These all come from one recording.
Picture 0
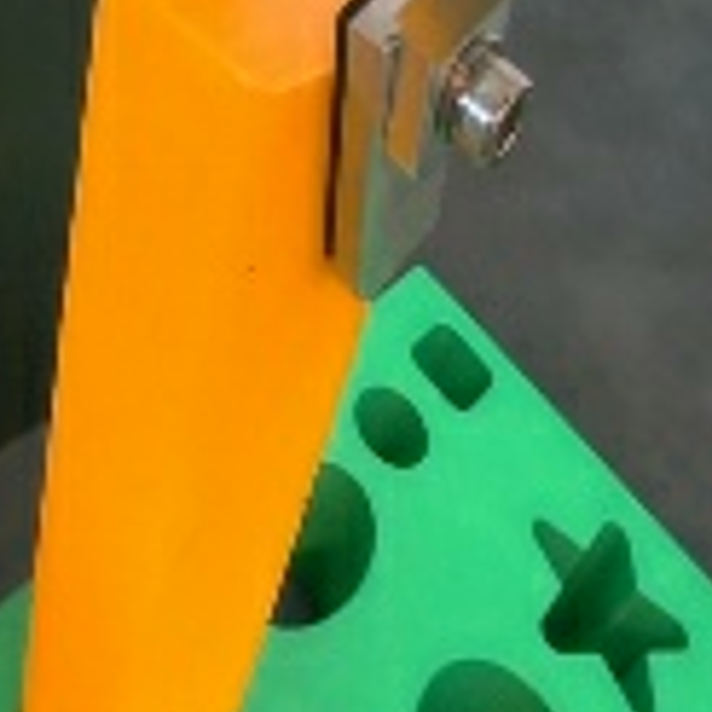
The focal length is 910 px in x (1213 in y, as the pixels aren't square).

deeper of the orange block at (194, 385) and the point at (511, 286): the point at (511, 286)
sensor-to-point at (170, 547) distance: 0.147 m
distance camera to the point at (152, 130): 0.116 m
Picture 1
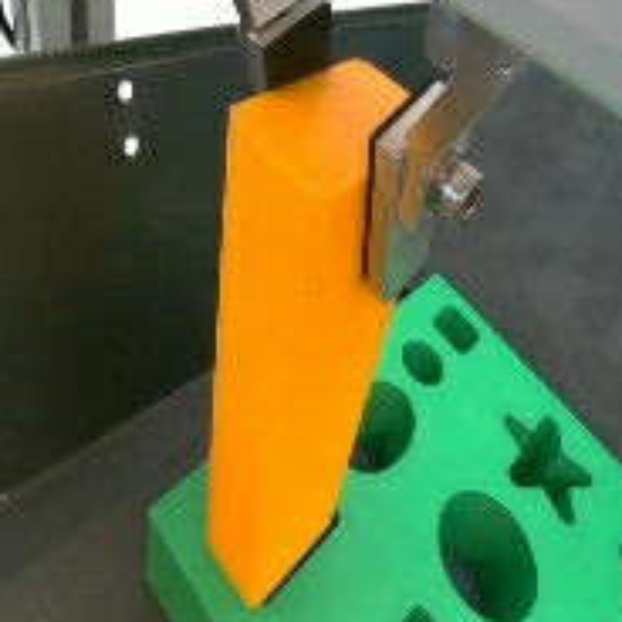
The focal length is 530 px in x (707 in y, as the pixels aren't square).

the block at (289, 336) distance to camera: 0.130 m
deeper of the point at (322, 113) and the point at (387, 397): the point at (387, 397)
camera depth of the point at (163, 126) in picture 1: 0.258 m
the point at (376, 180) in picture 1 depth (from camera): 0.114 m
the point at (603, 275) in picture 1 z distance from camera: 0.367 m
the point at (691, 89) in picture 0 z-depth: 0.387 m
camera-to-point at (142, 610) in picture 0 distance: 0.154 m
